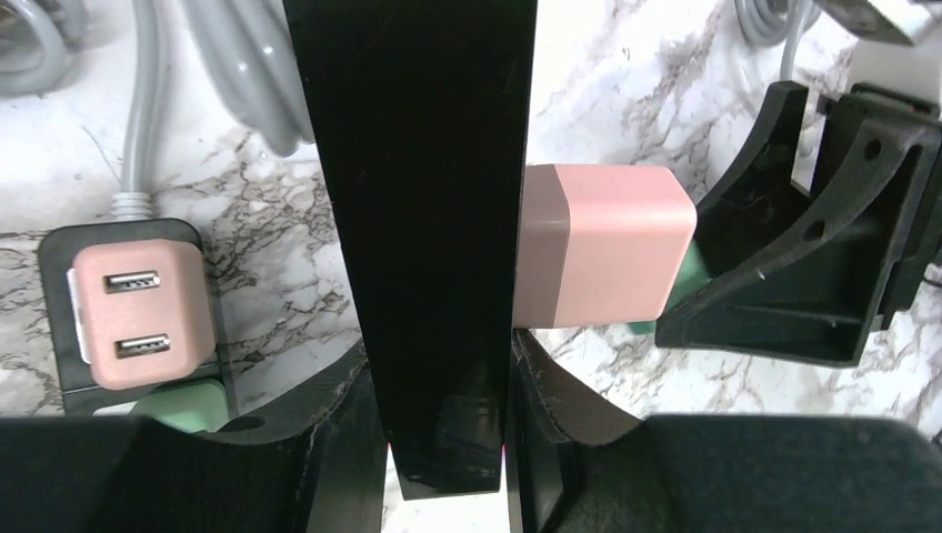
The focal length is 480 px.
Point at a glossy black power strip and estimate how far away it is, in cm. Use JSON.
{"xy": [422, 222], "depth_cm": 7.7}
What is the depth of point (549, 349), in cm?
27.4
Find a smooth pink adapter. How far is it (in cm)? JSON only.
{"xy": [605, 250], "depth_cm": 11.4}
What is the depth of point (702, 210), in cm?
25.2
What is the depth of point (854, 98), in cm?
19.6
